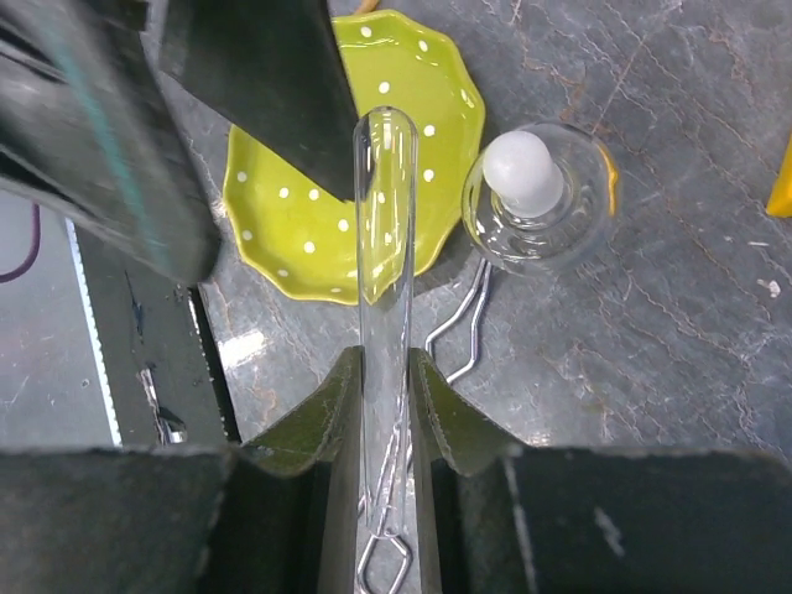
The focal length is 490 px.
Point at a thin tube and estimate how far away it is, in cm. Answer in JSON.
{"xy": [386, 136], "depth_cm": 11.4}
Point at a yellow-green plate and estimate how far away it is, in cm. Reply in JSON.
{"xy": [405, 67], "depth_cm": 31.5}
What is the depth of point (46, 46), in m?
0.072
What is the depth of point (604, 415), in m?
0.265
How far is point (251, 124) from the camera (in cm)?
13.8
